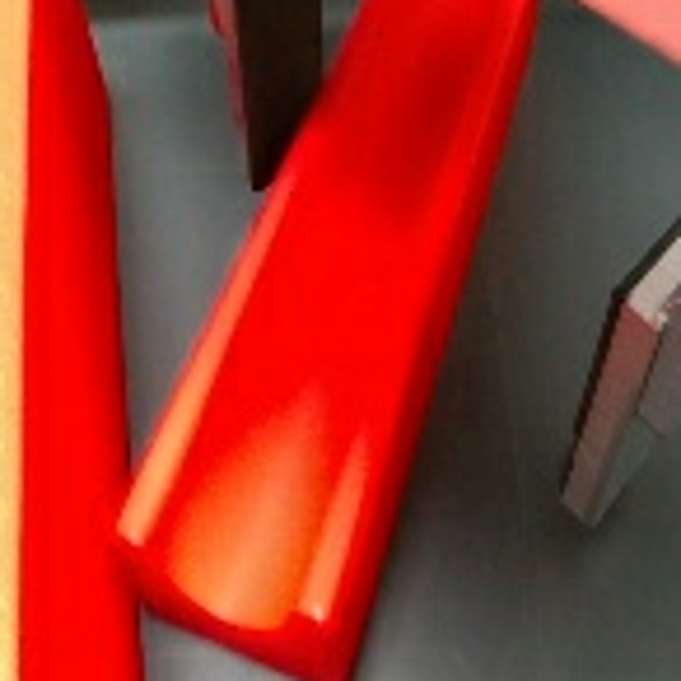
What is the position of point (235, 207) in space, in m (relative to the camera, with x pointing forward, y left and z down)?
(0.187, 0.026, -0.024)

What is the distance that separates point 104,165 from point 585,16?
13.7cm

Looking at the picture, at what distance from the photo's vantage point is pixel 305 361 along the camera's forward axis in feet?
0.455

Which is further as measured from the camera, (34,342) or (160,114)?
(160,114)

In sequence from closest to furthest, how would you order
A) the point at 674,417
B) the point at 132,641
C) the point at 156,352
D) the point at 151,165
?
the point at 674,417 → the point at 132,641 → the point at 156,352 → the point at 151,165

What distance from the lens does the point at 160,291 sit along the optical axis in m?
0.174

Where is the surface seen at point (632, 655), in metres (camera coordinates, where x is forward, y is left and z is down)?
(0.121, -0.051, 0.041)

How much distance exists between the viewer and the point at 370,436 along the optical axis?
11.9 centimetres

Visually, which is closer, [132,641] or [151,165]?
[132,641]

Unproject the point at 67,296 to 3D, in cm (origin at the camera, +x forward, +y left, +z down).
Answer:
(12.9, 4.7, -0.5)

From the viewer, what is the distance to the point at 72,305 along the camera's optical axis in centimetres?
13.1

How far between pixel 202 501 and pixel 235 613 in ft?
0.050

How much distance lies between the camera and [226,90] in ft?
0.692

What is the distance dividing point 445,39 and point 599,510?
0.107 metres

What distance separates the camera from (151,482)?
0.388 ft

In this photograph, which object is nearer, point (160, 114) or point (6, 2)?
point (6, 2)

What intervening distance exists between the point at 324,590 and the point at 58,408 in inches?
1.78

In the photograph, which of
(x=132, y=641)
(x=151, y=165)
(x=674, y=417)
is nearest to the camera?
(x=674, y=417)

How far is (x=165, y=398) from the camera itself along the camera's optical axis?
157mm

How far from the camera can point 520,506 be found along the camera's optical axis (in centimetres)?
13.8

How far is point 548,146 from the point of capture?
0.190 metres

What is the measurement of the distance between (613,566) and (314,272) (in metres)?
0.071

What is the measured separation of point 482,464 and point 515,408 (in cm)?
1.3
